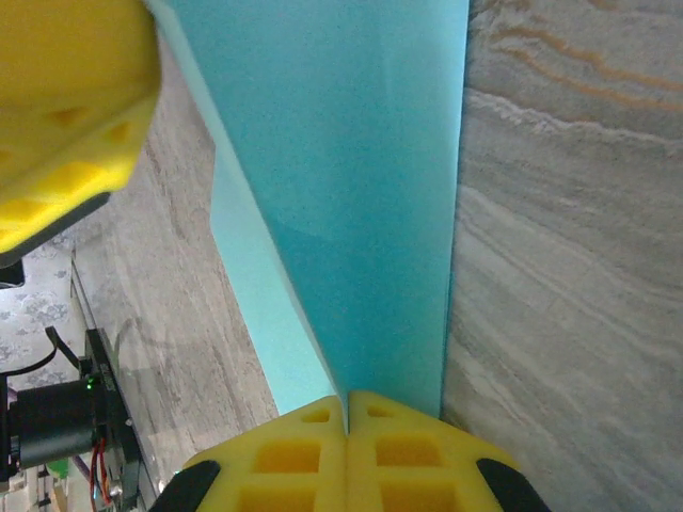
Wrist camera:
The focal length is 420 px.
Robot, how far forward along the gripper's axis is the plane at pixel (352,161) from your fingertips, in inches? Number only. Answer: 0.9
Before grasping the plane at pixel (352,161), what lateral and vertical alignment move is needed, in inches? Number only. Count right and up as positive. Answer: (+0.0, +2.0)
